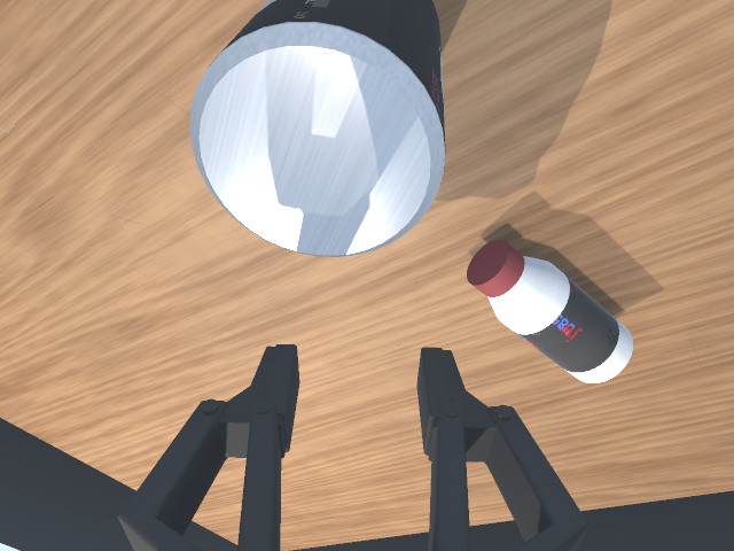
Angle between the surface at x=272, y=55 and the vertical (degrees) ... 89
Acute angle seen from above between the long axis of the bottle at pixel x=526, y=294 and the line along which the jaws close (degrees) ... 39
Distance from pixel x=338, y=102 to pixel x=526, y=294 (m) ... 0.174
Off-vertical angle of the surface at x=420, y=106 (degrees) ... 46
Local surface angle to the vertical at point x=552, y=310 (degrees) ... 59
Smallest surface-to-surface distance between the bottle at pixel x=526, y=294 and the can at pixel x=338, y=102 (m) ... 0.089
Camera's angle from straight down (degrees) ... 43
